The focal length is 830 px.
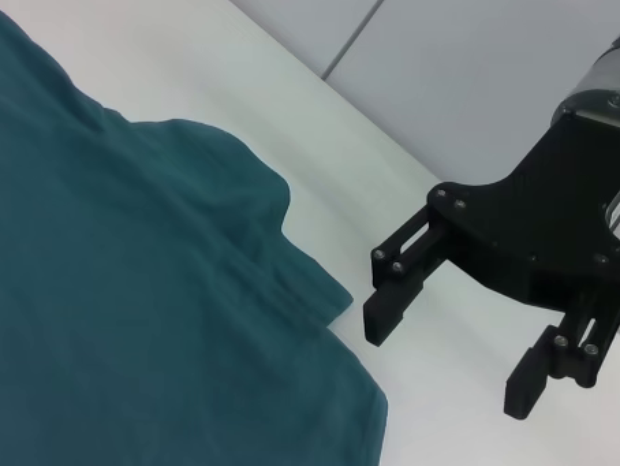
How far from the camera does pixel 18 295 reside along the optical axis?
345 millimetres

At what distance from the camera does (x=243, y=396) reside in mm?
383

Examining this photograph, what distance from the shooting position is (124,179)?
0.453m

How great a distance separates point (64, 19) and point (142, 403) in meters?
0.335

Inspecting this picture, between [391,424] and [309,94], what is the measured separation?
16.08 inches

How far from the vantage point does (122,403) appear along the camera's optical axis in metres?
0.335

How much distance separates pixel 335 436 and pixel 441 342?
17.2 cm

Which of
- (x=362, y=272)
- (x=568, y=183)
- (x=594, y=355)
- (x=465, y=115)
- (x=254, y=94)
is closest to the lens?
(x=594, y=355)

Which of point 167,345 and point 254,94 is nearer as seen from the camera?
point 167,345

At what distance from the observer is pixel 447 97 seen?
32.31 inches

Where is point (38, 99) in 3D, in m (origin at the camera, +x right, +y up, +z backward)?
(-0.151, 0.075, -0.461)

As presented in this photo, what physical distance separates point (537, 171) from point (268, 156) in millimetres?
284

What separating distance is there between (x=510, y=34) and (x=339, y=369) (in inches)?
18.28

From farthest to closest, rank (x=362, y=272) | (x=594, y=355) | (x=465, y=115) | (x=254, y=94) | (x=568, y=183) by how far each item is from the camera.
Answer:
(x=465, y=115) → (x=254, y=94) → (x=362, y=272) → (x=568, y=183) → (x=594, y=355)

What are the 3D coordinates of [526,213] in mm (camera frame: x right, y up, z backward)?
(87, 8, -337)

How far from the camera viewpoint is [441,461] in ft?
1.466

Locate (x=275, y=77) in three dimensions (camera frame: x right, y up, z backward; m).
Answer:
(-0.032, 0.143, -0.757)

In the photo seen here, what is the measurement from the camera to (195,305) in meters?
0.411

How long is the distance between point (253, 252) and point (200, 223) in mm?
38

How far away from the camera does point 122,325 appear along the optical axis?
368 mm

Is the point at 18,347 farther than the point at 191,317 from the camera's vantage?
No

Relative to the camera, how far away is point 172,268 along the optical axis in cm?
42.2
